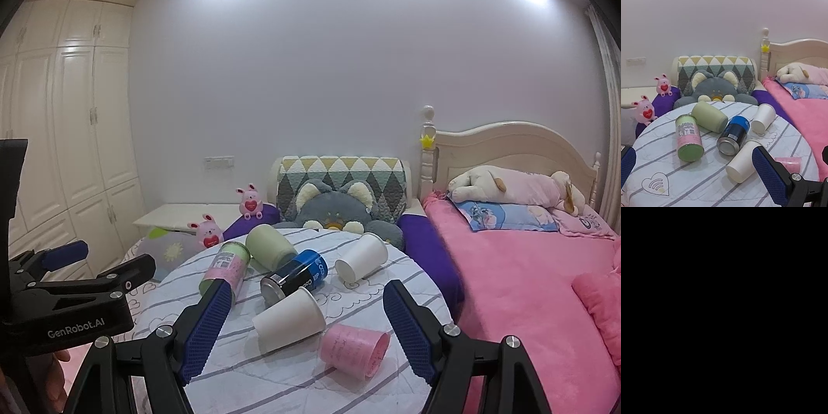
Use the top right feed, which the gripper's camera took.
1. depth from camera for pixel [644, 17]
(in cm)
96.6
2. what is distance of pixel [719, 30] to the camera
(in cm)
112.3
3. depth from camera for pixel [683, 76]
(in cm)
108.5
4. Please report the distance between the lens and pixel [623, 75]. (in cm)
120.0
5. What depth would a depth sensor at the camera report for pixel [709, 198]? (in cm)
23.5
